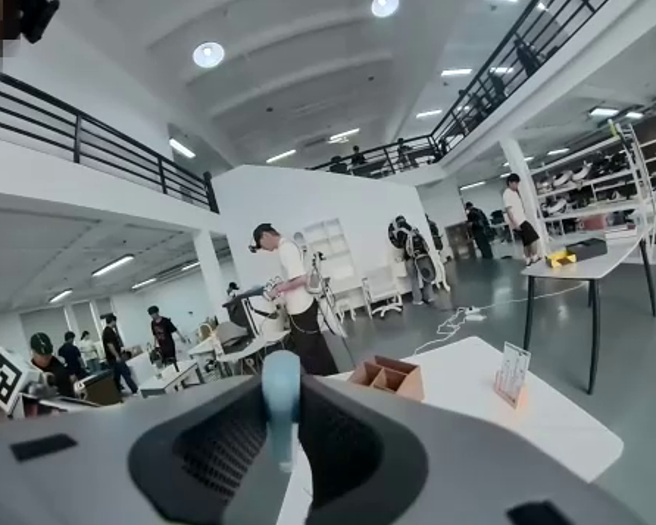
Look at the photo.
**I want the one farther from the camera, the spot at pixel <456, 191> or the spot at pixel <349, 211>. Answer in a sentence.**
The spot at pixel <456, 191> is deeper.

**Measure the straight-line distance from the spot at pixel <456, 191> to the spot at pixel <306, 187>. Tell me briefly.**
Somewhere around 13.8 feet.

**How far does the camera sit from the spot at pixel <343, 138>? Answer in a sentence.**
It's roughly 23.7 feet from the lens.

**Which sits further from the lens, the spot at pixel <314, 102> or the spot at pixel <403, 262>? Tell me briefly.**
Farther: the spot at pixel <314, 102>

